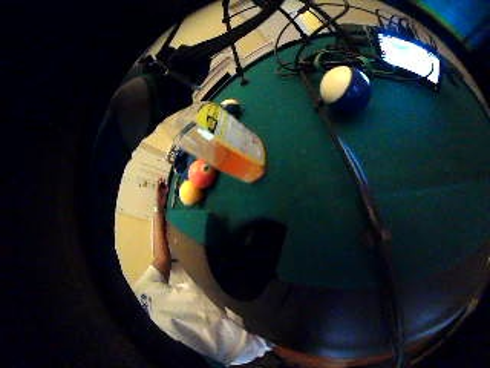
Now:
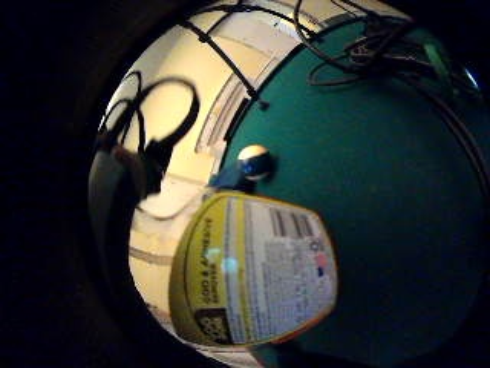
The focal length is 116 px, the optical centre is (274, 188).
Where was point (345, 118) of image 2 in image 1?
[281, 89]
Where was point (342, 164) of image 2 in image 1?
[272, 105]
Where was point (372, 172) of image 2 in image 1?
[282, 105]
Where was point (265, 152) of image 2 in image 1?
[237, 104]
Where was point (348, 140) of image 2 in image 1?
[278, 97]
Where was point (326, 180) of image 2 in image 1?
[264, 111]
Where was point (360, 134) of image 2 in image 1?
[283, 94]
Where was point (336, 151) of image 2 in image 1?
[271, 101]
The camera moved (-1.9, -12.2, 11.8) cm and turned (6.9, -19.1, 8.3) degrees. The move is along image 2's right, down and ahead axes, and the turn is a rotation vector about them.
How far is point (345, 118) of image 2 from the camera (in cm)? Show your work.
In image 1: (281, 89)
Lens distortion: too large to triangulate
Depth ≈ 9.9 cm
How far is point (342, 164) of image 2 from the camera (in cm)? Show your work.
In image 1: (272, 105)
Lens distortion: too large to triangulate
Depth ≈ 9.5 cm
